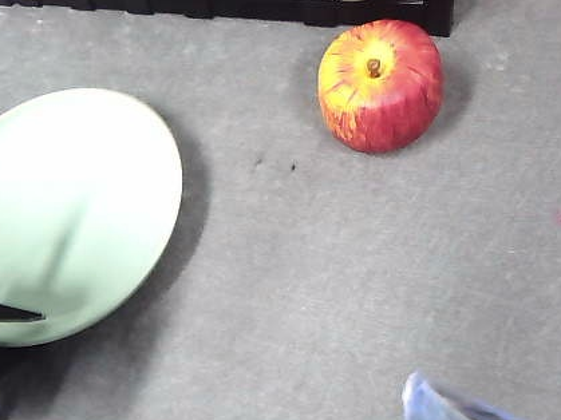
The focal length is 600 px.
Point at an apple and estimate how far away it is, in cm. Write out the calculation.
Location: (380, 86)
Opposite edges: (379, 20), (379, 153)
Size in the image = 153 − 20 = 133 px
Real size ≈ 7.4 cm
Distance from the camera = focal length × real size / size in the image = 600 × 7.4 / 133 = 33.4 cm
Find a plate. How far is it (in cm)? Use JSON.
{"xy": [60, 197], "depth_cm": 44.4}
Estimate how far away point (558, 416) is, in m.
0.29
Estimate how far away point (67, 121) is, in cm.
45.3
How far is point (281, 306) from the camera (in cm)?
36.0
